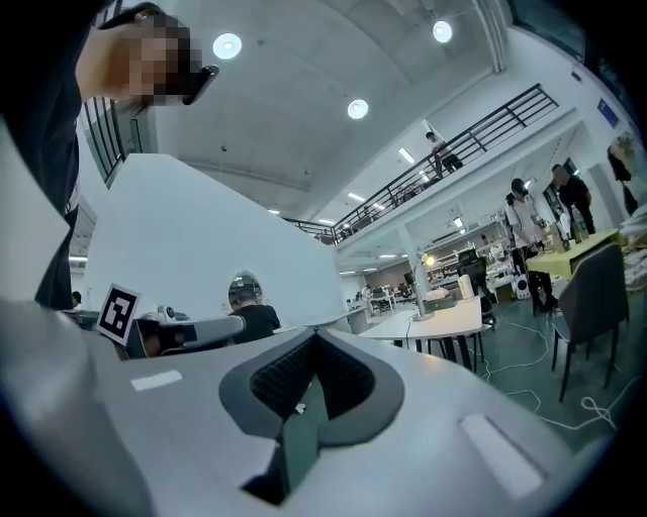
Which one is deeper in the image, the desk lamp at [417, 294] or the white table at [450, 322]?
desk lamp
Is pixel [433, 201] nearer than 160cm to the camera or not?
No.
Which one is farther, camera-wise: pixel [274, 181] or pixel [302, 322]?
pixel [274, 181]
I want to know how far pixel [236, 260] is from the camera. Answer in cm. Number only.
195
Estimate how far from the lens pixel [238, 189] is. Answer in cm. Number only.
572
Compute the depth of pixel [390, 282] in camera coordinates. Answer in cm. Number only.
770
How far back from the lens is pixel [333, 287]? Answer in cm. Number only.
283
